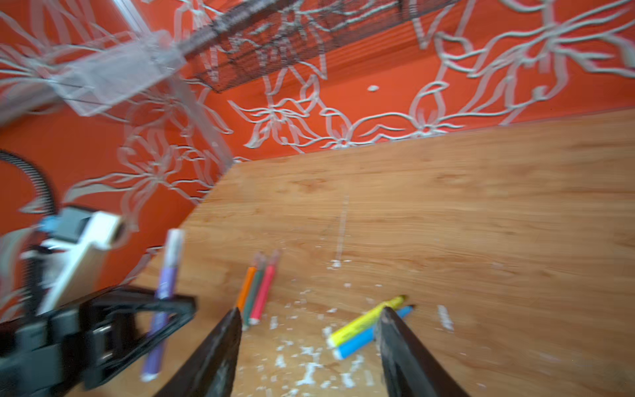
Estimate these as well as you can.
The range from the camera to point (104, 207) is 23 inches.
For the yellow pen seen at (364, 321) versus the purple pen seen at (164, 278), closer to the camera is the purple pen.
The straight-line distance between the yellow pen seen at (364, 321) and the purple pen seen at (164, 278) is 10 inches.
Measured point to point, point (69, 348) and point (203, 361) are 8 inches apart.
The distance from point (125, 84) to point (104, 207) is 12 inches.
